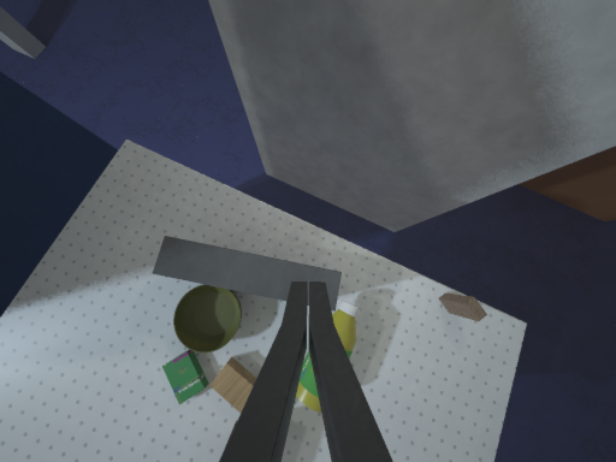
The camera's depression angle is 79 deg.
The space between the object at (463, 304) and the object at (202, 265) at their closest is 181 millimetres.
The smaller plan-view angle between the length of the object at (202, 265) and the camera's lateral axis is 11 deg.
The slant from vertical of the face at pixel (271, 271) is 90 deg.
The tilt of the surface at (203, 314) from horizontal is 0 deg.
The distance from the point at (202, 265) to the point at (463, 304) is 348 millimetres.
